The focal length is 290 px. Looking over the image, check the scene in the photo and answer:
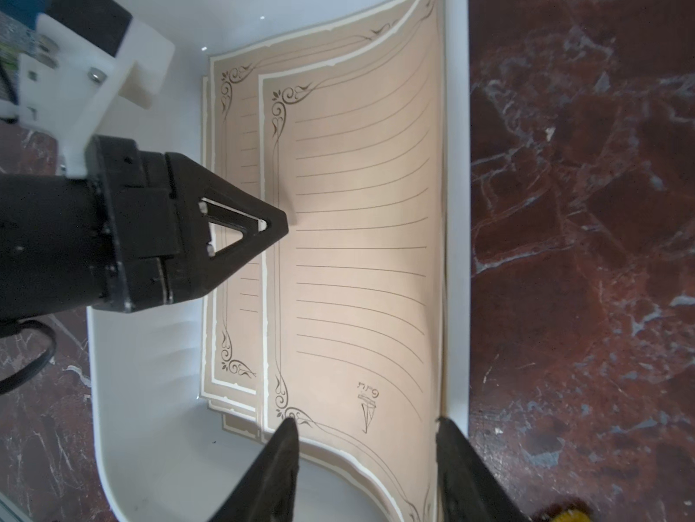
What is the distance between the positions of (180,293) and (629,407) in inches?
8.94

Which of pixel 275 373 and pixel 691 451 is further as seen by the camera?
pixel 275 373

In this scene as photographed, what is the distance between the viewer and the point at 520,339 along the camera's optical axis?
0.16 m

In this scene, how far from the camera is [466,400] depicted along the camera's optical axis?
0.340 ft

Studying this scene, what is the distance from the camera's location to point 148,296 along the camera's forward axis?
0.14m

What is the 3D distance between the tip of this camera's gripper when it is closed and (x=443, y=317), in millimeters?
44

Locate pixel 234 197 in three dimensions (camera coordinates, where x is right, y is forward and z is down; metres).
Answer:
(-0.064, 0.173, -0.034)

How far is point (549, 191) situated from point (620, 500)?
0.15 meters

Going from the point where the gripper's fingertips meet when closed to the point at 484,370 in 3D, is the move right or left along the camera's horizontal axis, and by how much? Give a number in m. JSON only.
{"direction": "right", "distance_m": 0.074}

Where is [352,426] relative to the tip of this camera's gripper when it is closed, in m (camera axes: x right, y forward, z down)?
(-0.003, 0.106, 0.054)

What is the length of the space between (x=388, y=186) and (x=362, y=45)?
0.09 m

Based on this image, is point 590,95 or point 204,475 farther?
point 204,475

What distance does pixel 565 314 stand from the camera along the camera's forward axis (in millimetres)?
149

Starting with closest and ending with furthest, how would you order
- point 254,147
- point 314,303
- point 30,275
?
point 30,275, point 314,303, point 254,147

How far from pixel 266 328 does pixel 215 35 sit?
21.4cm

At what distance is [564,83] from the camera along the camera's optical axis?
145 mm

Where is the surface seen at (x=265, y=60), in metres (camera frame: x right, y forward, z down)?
(-0.060, 0.223, -0.139)

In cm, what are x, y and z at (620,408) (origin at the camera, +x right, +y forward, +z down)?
(13.9, 14.0, 7.0)

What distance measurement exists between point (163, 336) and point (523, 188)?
0.28 meters

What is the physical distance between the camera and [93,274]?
0.14m

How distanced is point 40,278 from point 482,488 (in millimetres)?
169

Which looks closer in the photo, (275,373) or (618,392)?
(618,392)

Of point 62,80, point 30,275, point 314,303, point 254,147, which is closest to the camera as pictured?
point 30,275

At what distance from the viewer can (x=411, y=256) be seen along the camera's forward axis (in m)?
0.17

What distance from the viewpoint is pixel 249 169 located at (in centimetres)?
23.4

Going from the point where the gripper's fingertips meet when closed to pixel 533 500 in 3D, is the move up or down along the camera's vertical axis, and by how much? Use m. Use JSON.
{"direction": "down", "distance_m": 0.075}

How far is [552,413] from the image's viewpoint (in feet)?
0.50
